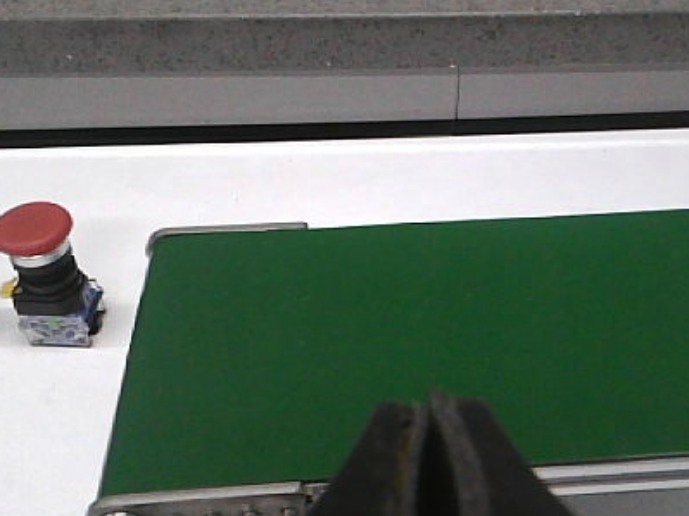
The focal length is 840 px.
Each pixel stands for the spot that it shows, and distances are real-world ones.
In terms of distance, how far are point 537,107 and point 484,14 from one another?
3.60 inches

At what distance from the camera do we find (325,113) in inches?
23.96

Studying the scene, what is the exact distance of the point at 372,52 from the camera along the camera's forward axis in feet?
1.870

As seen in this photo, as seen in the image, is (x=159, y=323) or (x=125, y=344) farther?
(x=125, y=344)

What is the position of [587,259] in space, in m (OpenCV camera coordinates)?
(0.120, 0.001, 0.408)

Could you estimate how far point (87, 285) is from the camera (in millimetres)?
473

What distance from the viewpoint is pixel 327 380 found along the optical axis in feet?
1.187

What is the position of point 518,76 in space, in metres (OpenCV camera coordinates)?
(0.122, -0.127, 0.585)

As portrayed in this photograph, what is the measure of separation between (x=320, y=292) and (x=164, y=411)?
0.297ft

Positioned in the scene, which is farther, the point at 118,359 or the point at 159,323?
the point at 118,359

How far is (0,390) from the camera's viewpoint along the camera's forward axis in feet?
1.504

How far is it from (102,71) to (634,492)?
43.4cm

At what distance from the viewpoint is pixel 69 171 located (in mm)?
599

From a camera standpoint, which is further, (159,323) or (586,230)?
(586,230)

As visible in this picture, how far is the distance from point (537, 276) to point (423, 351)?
0.239 ft

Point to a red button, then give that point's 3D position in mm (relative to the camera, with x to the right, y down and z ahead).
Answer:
(44, 275), at (-150, 9, 444)

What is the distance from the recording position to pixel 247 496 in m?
0.322

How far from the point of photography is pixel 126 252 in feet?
1.754
